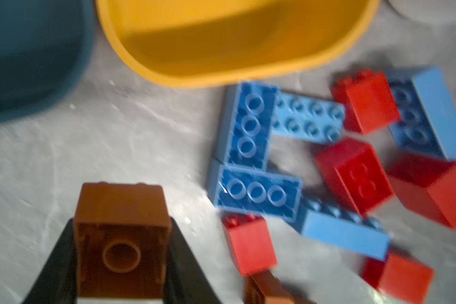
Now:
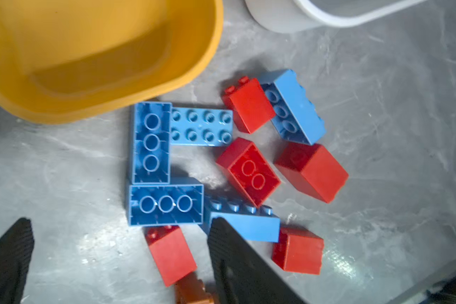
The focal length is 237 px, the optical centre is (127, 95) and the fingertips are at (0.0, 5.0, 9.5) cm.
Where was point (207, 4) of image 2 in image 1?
out of view
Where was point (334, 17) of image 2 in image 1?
out of view
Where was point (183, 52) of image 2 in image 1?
[302, 32]
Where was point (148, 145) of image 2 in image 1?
[247, 127]
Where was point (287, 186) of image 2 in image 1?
[395, 201]
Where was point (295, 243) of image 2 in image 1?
[396, 267]
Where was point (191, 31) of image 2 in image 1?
[320, 13]
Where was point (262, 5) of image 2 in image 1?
out of view
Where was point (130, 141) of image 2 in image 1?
[225, 121]
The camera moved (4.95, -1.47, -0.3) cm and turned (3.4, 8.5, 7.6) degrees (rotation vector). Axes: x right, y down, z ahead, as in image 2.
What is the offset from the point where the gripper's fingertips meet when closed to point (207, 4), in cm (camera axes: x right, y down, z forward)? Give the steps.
Match in image 1: out of view, so can't triangulate
Depth ~ 16.4 cm
Right of the camera ~ 5.5 cm
Down from the camera ~ -5.9 cm
From the fingertips = (right, down, depth) - fingertips = (5.5, -5.9, 16.4) - (0.0, 5.0, 9.5) = (5.5, -10.9, 6.9) cm
Would closing now pinch that exact spot? no
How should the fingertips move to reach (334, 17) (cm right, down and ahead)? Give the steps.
Match in image 1: out of view, so can't triangulate
Depth ~ 17.1 cm
Right of the camera ~ 15.0 cm
Down from the camera ~ -5.3 cm
From the fingertips = (right, down, depth) - fingertips = (15.0, -5.3, 17.1) - (0.0, 5.0, 9.5) = (15.0, -10.3, 7.6) cm
Would closing now pinch that exact spot? no
